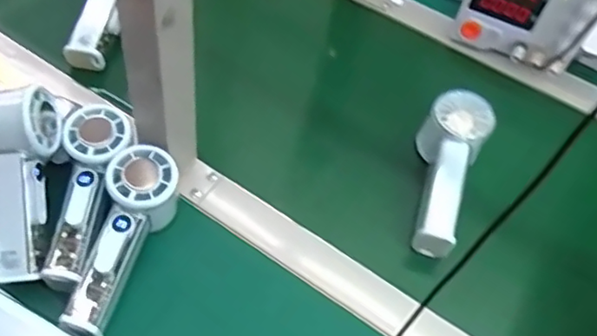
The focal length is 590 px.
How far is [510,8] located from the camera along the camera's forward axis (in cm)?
63.7

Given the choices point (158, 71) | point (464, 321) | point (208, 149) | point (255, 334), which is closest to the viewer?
point (158, 71)

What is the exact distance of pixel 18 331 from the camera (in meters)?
0.41

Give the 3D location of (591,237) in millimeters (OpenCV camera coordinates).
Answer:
(276, 66, 587)

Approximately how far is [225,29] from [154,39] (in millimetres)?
710

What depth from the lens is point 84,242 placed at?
45.3 centimetres

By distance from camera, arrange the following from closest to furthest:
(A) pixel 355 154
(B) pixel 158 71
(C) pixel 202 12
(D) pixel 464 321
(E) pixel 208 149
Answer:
1. (B) pixel 158 71
2. (D) pixel 464 321
3. (A) pixel 355 154
4. (C) pixel 202 12
5. (E) pixel 208 149

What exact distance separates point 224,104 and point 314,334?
0.78 metres

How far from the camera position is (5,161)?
1.465 ft

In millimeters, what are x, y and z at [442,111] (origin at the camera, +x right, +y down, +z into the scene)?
(132, -52, 565)

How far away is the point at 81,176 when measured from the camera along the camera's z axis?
473 mm

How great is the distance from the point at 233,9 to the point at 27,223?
0.69 metres

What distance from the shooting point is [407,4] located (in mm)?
727

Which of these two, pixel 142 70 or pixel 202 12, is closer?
pixel 142 70

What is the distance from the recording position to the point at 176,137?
49.4cm

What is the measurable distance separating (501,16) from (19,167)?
0.50 metres

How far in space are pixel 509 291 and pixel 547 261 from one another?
0.152 ft

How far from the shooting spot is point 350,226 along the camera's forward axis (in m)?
0.86

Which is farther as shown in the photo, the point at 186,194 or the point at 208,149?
the point at 208,149

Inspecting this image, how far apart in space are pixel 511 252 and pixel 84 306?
40.8 cm

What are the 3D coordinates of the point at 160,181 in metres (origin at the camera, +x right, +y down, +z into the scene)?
(-0.112, 0.010, 0.469)

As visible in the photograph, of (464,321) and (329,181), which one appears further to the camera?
(329,181)

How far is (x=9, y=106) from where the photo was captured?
439 millimetres
